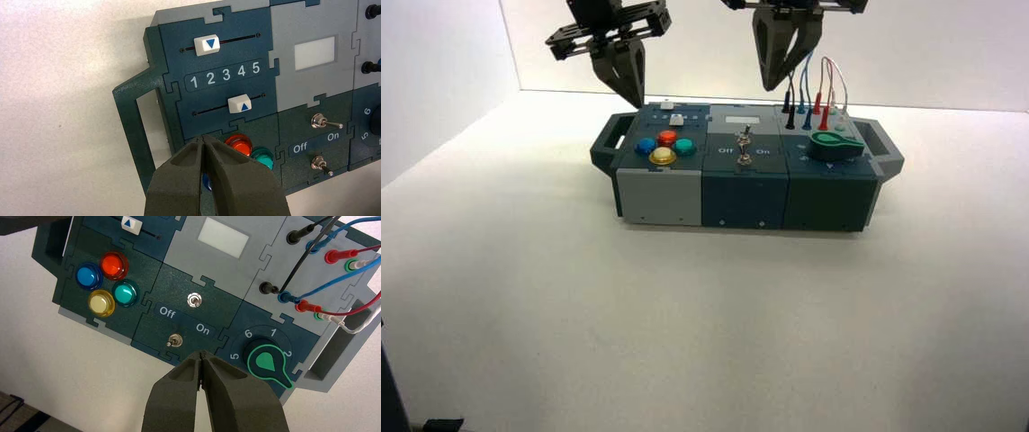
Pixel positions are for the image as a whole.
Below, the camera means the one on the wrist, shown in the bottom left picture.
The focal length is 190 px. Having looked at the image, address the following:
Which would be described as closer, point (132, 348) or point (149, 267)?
point (149, 267)

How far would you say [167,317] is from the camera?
9.17 inches

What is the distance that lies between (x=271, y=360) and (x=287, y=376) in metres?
0.047

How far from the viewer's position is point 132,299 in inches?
8.87

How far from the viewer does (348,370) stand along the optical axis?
0.280 m

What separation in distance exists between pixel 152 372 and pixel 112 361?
0.231 feet

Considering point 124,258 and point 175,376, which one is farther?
point 124,258

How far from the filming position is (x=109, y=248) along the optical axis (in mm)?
221

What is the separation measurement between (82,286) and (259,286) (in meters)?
0.210

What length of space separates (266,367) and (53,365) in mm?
352

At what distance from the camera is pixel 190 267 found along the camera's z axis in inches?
8.57

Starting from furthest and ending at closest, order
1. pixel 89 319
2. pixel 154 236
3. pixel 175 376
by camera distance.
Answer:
1. pixel 89 319
2. pixel 154 236
3. pixel 175 376

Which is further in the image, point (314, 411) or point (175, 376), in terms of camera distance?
point (314, 411)

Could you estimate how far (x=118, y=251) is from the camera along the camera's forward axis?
0.221 meters

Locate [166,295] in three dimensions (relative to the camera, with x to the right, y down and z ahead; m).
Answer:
(-0.027, -0.033, 0.227)

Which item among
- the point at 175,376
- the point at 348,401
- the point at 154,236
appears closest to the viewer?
the point at 175,376

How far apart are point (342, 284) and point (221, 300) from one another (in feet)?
0.428

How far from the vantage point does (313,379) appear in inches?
9.12

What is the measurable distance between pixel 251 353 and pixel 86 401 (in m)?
0.312

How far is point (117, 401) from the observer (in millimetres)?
339

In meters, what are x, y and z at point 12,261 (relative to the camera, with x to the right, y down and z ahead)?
(-0.277, -0.098, 0.297)

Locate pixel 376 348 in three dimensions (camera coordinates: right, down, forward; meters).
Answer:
(0.268, 0.036, 0.271)

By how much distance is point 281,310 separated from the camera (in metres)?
0.218
